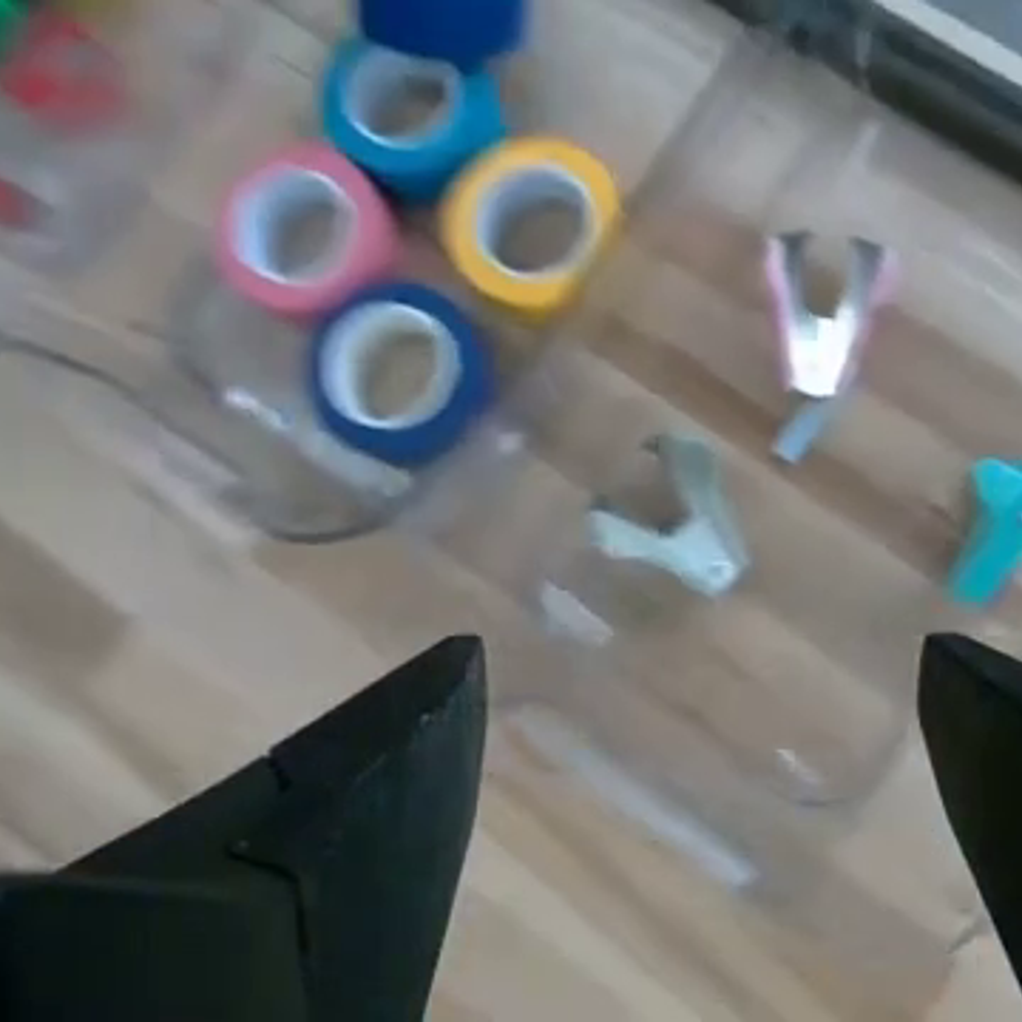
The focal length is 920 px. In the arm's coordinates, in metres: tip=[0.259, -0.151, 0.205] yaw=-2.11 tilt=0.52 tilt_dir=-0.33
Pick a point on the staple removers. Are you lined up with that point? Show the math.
Staple removers: pixel (810, 322)
Where the gripper would land: (730, 656)
Error right in the image ≈ 0.029 m
Error up in the image ≈ 0.115 m
Image right, in the arm's axes = (cos(yaw), sin(yaw)) = (cos(-2.11), sin(-2.11)) = (-0.513, -0.858)
Image up, in the arm's axes = (-sin(yaw), cos(yaw)) = (0.858, -0.513)
Move = error right · image right + error up · image up = 0.029 · (-0.513, -0.858) + 0.115 · (0.858, -0.513) = (0.084, -0.084) m
Goal = tip + move = (0.259, -0.151) + (0.084, -0.084) = (0.343, -0.235) m
Length of the move = √(0.084² + (-0.084)²) = 0.119 m
Lined up (within 0.02 m)? 0.119 ≥ 0.02, so no
